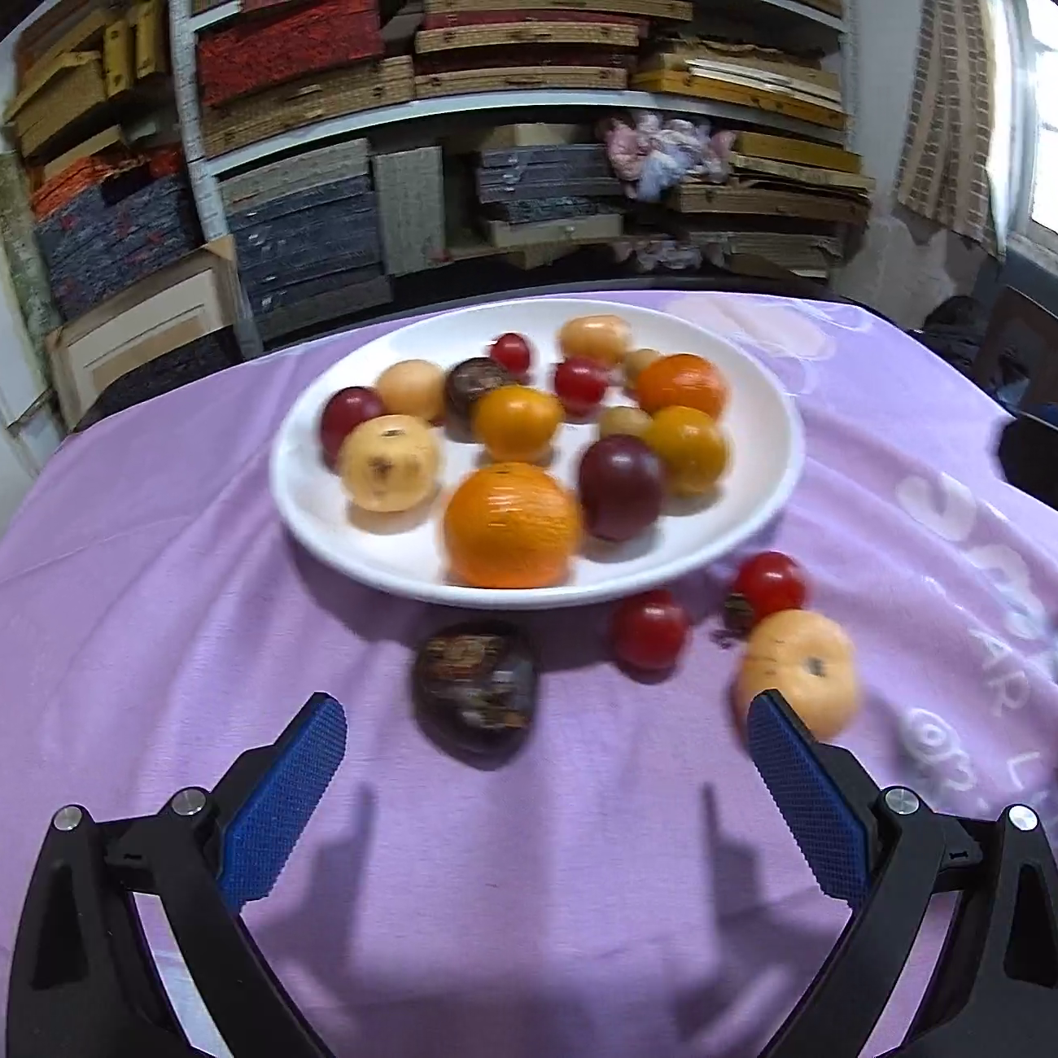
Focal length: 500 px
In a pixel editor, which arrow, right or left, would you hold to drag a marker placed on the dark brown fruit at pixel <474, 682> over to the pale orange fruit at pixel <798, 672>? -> Right.
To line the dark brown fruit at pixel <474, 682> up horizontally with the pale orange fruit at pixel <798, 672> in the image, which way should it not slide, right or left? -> Left.
